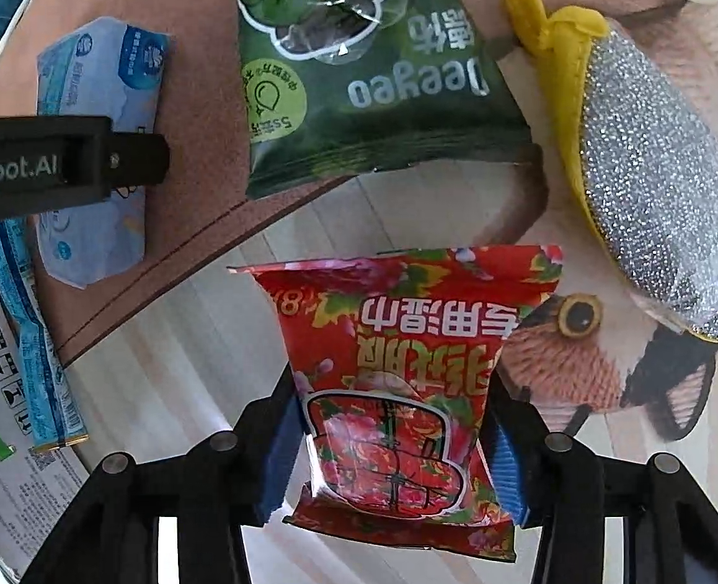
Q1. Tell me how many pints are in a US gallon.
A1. There are 8 pints in a US gallon.

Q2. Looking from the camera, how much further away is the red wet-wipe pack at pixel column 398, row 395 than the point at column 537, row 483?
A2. 0.026 m

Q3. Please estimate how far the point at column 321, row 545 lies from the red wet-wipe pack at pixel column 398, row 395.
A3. 0.159 m

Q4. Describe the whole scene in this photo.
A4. A black two-jawed gripper is holding a red floral packet with Chinese writing, which appears upside down. Around it are a dark green packet, a pale blue packet, a narrow blue packet and a glittery silver item with yellow trim. They lie on or above surfaces that include a brown mat, a pale striped area and a printed animal face.

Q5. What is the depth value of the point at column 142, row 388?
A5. 0.177 m

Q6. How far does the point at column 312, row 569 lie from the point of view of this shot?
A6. 0.196 m

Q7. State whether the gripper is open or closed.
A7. The gripper is partly open, with its jaws closed around a red packet.

